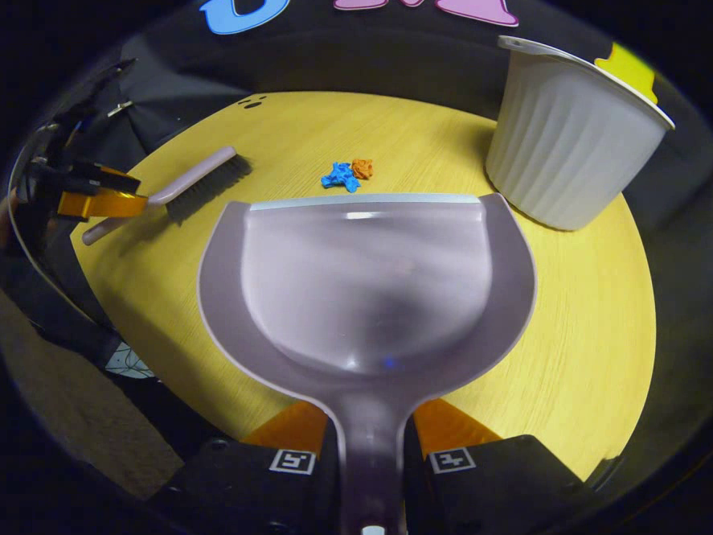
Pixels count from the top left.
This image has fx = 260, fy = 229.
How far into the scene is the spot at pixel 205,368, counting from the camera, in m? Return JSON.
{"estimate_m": 0.193}

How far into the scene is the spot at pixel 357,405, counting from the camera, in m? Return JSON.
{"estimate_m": 0.110}

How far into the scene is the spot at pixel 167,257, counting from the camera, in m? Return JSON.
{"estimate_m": 0.269}

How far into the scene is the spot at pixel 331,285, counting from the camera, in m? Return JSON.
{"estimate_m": 0.185}

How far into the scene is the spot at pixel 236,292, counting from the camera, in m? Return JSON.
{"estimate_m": 0.174}

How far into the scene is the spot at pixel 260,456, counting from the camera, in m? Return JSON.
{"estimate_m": 0.060}

